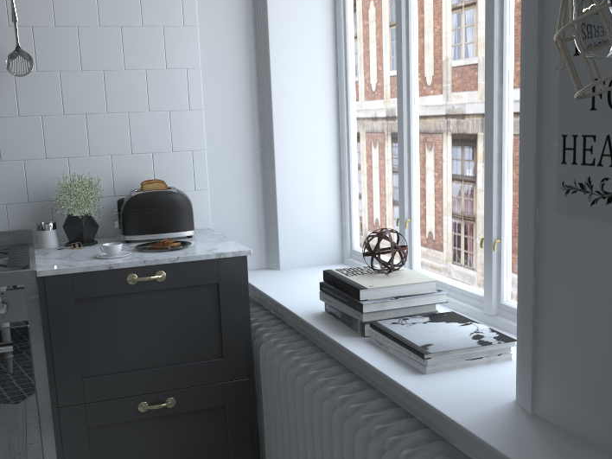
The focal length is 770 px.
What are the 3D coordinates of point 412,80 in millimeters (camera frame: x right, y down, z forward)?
(378, -525, 2753)

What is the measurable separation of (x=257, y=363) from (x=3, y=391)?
88 centimetres

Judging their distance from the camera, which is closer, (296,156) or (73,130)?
(73,130)

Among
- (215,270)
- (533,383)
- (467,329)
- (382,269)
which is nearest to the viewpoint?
(533,383)

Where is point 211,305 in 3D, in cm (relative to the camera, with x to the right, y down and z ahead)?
(-34, 27, 270)

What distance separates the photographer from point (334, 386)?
85.7 inches

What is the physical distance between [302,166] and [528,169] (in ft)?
5.86

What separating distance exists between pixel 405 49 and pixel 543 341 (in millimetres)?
1452

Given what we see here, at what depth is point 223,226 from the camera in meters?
3.31

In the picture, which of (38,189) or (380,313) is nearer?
(380,313)

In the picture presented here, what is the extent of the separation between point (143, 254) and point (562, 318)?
5.24ft

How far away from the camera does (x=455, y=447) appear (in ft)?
5.81

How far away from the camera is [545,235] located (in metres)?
1.57

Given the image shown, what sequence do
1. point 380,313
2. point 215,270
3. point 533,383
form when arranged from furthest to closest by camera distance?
point 215,270 → point 380,313 → point 533,383

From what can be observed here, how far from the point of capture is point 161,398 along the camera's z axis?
2670 millimetres

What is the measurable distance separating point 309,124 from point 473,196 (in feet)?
3.42

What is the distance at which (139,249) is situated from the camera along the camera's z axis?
275 centimetres

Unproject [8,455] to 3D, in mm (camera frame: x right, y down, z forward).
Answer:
(-996, 754, 2516)

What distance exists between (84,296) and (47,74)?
3.20ft

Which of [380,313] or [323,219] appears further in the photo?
[323,219]

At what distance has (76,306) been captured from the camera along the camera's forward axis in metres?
2.54

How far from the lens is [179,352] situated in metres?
2.68

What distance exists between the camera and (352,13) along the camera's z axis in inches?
127
